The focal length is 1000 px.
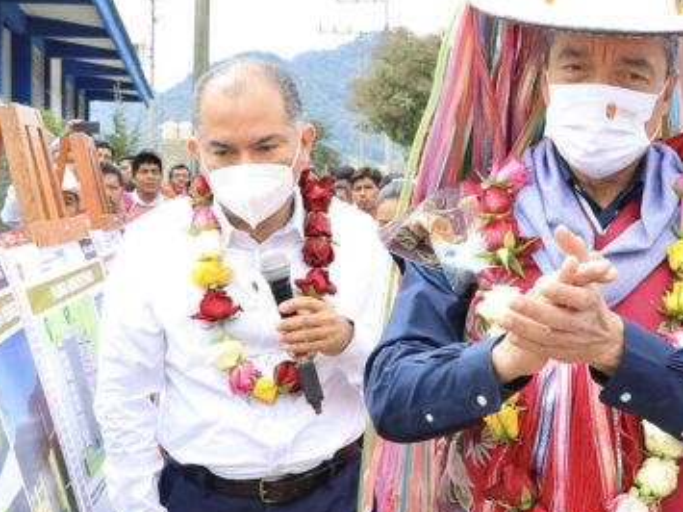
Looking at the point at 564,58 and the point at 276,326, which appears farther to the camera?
the point at 276,326

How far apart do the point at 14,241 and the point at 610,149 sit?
6.93 ft

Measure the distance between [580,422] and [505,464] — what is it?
0.15 m

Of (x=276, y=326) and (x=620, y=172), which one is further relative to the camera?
(x=276, y=326)

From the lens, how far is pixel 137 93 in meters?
32.3

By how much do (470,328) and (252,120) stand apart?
97cm

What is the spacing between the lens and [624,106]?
1.76 metres

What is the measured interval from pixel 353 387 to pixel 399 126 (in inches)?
1025

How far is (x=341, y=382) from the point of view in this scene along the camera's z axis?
2.61 meters

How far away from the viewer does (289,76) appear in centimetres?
274

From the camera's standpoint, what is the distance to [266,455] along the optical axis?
2467 millimetres

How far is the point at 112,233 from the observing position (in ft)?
16.3

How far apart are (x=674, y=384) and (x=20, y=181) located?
7.67ft

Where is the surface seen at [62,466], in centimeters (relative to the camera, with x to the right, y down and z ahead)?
(-65, 50, 245)

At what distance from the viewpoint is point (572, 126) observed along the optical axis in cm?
178

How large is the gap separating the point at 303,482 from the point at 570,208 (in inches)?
42.0

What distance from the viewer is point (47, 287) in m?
2.92

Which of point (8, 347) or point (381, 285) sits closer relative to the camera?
point (8, 347)

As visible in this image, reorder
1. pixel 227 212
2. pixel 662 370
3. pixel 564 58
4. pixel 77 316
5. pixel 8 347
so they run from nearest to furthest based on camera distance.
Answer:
pixel 662 370 → pixel 564 58 → pixel 8 347 → pixel 227 212 → pixel 77 316

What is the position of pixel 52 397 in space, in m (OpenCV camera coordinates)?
(-0.67, 0.34, 2.46)

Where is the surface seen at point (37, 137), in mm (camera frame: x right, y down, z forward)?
(-963, -375, 3445)

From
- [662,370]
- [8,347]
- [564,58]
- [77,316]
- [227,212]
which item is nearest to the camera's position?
[662,370]

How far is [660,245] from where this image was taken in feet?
5.74
